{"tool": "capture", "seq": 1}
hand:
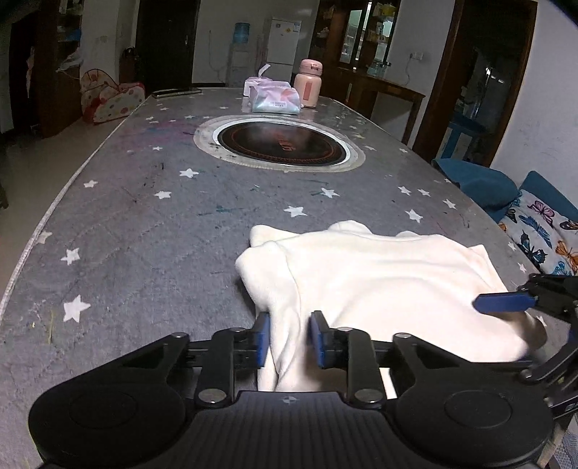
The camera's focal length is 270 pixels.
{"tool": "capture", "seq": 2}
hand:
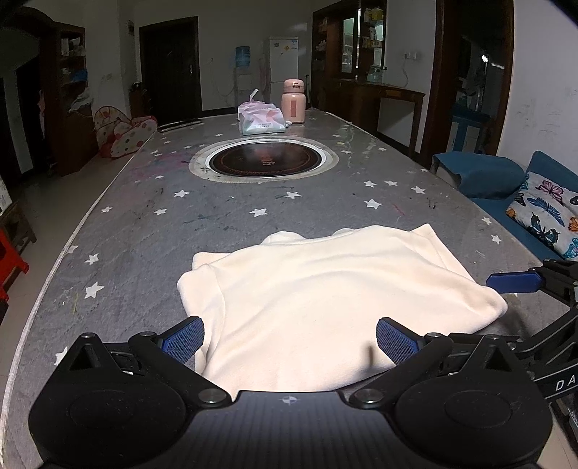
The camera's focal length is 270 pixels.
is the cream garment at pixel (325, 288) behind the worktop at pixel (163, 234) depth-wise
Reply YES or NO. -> NO
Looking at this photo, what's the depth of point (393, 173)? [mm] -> Close to 486 millimeters.
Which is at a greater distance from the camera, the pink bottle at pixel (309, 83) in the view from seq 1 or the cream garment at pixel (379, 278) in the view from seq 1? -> The pink bottle, it's more distant.
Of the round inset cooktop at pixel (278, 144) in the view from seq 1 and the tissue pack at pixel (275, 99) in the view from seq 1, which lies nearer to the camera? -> That would be the round inset cooktop.
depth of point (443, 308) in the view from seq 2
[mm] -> The depth is 202 millimeters.
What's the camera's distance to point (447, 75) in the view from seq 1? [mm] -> Roughly 1682 millimeters.
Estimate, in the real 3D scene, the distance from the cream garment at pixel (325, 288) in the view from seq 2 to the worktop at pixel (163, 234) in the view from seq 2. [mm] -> They're about 222 millimeters apart.
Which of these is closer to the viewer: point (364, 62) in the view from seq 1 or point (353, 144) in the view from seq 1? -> Pretty sure it's point (353, 144) in the view from seq 1.
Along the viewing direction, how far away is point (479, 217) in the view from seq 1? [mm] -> Depth: 385 millimeters.
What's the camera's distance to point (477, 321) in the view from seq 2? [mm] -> Roughly 186 millimeters.
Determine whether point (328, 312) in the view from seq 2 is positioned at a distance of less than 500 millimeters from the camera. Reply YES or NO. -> YES
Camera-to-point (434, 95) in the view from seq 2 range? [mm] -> Around 1868 millimeters.
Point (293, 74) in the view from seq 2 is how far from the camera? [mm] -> It's 3731 millimeters away.
